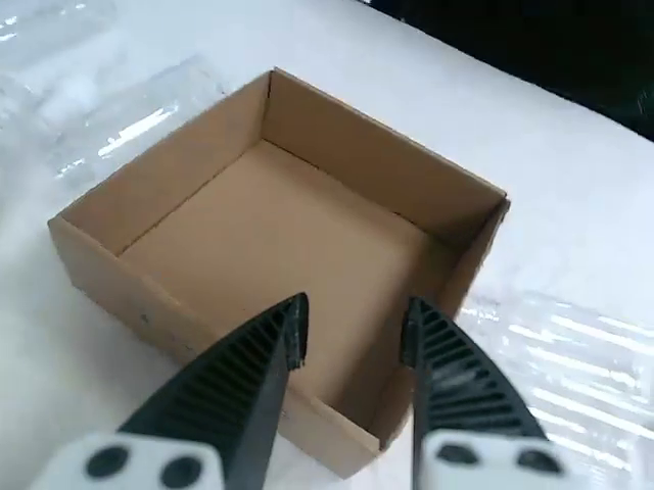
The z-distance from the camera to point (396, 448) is 211 mm.
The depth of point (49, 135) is 287 mm.
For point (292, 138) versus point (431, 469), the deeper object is point (292, 138).
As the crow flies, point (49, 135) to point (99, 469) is 279 mm.
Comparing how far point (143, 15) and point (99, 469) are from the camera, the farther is point (143, 15).
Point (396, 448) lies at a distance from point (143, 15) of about 390 mm.
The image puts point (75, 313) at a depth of 219 mm.
